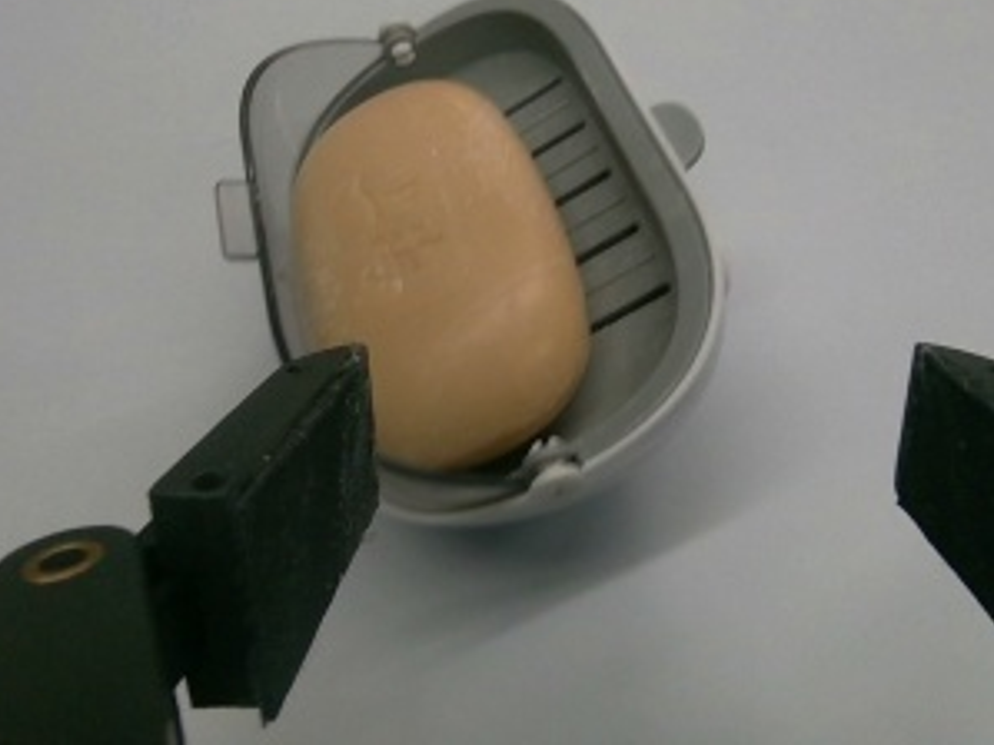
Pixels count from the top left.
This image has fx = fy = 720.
(1) Tell me which of the oval peach-coloured soap bar and the grey plastic soap dish sits nearer to the lens.
Solution: The oval peach-coloured soap bar
(2) Tell me how wide the oval peach-coloured soap bar is. A rough figure will do. Spell it out.
Solution: Five centimetres
(3) Not the pixel distance, the real one: how far is the grey plastic soap dish at pixel (510, 44) from the oval peach-coloured soap bar at pixel (437, 274)? A rough figure will do. Spell it out.
Solution: Eight centimetres
